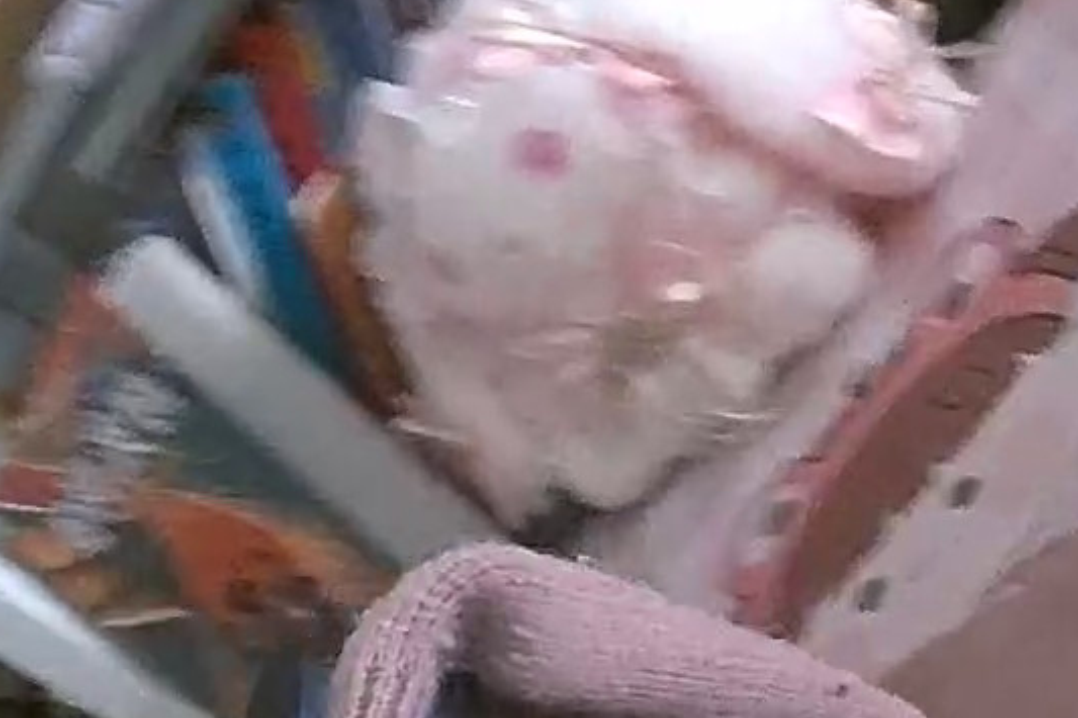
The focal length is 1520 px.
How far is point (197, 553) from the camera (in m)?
0.647
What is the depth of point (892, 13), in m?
0.480
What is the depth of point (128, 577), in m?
0.678
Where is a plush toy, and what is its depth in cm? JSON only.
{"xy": [627, 187], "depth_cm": 48.7}
